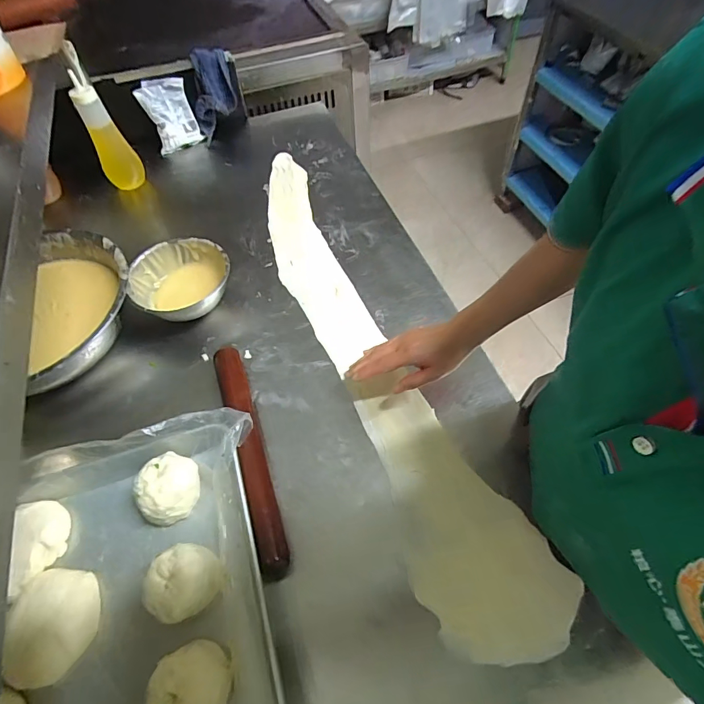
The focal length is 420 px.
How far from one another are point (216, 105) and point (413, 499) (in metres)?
0.978

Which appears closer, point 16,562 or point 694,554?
point 694,554

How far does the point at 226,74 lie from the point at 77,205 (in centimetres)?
45.1

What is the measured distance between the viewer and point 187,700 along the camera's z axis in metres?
0.396

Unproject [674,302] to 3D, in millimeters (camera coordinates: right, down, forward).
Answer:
(153, -23, 199)

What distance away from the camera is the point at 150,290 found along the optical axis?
0.727m

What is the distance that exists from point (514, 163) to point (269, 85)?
1.230 meters

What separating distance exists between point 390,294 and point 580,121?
4.728 feet

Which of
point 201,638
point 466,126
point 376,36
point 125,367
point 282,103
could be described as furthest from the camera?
point 466,126

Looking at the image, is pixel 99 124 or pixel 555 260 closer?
pixel 555 260

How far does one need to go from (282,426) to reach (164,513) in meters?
0.180

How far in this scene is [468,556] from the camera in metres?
0.491

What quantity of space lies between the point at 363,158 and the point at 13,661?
4.617ft

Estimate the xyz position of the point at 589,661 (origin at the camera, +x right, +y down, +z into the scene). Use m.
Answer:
(0.246, 0.320, 0.435)

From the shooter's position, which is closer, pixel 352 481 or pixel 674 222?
pixel 674 222

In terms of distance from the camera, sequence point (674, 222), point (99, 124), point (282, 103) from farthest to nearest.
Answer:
point (282, 103) > point (99, 124) > point (674, 222)

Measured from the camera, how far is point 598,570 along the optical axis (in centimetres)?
30.8

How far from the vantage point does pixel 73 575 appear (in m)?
0.492

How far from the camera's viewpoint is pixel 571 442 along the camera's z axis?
307 mm

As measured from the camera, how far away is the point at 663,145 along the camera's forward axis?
0.226m

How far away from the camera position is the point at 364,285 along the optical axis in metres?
0.746

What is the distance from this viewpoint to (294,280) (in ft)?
2.481

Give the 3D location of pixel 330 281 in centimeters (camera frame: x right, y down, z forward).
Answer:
(-3.9, -12.5, 74.9)
